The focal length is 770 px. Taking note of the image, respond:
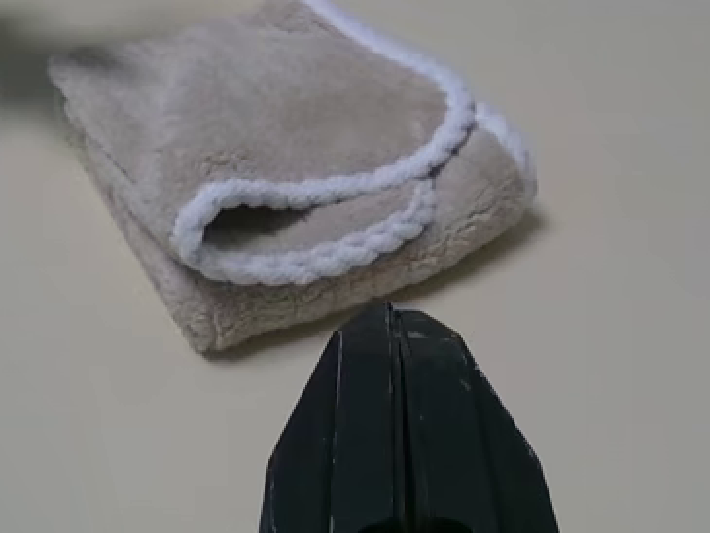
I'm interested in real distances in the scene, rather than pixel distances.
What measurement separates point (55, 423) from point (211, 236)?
2.83 inches

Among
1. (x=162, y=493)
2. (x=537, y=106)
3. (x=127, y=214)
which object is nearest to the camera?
(x=162, y=493)

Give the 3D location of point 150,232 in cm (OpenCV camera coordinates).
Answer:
(-6.9, -1.1, 25.4)

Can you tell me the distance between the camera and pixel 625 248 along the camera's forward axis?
289 mm

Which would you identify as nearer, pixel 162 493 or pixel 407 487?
pixel 407 487

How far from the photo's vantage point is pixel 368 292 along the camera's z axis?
257mm

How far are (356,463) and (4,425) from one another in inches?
6.12

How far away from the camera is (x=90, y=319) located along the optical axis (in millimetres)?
239

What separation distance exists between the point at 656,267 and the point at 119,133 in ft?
0.658

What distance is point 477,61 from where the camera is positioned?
397mm

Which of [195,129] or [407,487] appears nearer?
[407,487]

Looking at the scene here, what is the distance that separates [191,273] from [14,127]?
13.7 cm

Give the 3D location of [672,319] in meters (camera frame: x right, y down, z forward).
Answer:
(0.105, 0.018, 0.261)

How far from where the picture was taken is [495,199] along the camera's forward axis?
0.917 ft

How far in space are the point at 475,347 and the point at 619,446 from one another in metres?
0.051

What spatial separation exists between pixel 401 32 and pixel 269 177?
0.658ft

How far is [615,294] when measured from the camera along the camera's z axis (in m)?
0.268

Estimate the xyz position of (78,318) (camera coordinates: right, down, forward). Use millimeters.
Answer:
(-88, 17, 239)

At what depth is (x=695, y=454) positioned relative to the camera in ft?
0.722

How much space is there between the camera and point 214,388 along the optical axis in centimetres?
22.3

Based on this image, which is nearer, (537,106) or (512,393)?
(512,393)

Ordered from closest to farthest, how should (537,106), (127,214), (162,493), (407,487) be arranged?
(407,487)
(162,493)
(127,214)
(537,106)

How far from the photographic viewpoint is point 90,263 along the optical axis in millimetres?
259
